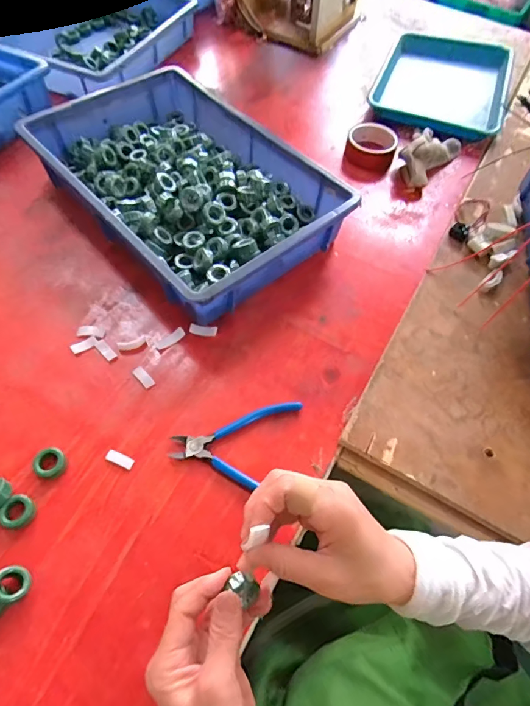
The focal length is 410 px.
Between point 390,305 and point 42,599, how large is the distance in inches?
20.11

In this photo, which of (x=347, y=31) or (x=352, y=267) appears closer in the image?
(x=352, y=267)

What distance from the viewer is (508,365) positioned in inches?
20.16

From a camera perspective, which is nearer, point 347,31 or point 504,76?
point 504,76

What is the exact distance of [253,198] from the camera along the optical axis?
0.597 m

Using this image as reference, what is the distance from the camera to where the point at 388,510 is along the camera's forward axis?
0.524 m

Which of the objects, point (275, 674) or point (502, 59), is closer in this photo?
point (275, 674)

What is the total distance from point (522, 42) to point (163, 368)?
1.190m

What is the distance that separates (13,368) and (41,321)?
68mm

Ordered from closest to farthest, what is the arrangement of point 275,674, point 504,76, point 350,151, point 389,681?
point 389,681 < point 275,674 < point 350,151 < point 504,76

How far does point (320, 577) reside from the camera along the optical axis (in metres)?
0.275

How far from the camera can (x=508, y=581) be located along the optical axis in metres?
0.304

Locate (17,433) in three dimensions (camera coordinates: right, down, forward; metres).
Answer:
(-0.270, 0.088, 0.451)

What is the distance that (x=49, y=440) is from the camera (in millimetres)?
446

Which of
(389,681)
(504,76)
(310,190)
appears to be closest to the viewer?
(389,681)

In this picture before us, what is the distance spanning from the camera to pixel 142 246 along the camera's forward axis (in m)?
0.500

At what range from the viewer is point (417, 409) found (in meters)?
0.478

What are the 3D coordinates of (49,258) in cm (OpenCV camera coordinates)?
(-30.4, -13.2, 58.7)

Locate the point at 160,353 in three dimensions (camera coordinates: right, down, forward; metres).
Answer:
(-0.129, 0.001, 0.510)

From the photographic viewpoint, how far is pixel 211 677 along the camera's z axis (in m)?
0.268

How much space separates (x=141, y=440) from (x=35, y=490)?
112mm

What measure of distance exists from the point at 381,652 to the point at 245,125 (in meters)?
0.712

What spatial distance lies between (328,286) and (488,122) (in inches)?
21.25
